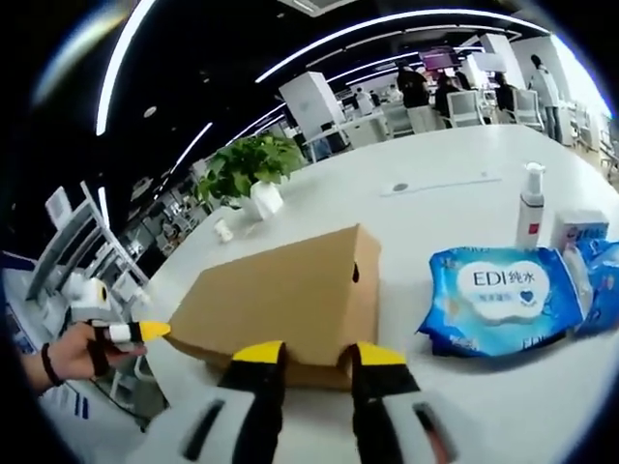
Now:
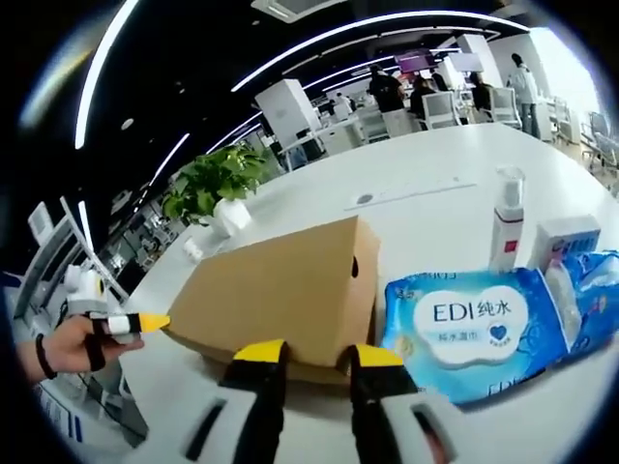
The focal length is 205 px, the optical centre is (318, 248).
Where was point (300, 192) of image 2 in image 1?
[333, 180]
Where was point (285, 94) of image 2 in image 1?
[310, 86]
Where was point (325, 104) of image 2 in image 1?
[349, 98]
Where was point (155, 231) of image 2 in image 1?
[175, 218]
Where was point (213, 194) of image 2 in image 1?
[250, 176]
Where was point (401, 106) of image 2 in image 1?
[426, 103]
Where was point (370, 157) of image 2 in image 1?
[396, 151]
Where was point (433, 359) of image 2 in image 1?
[476, 315]
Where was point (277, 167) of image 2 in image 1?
[300, 159]
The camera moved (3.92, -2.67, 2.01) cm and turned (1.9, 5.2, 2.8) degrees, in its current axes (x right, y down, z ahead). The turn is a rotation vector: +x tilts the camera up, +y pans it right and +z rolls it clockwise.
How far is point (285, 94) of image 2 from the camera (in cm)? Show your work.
Match in image 1: (310, 86)
Lens distortion: too large to triangulate
Estimated depth ≈ 414.0 cm
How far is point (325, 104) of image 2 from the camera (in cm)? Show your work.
Match in image 1: (349, 98)
Lens distortion: too large to triangulate
Estimated depth ≈ 505.0 cm
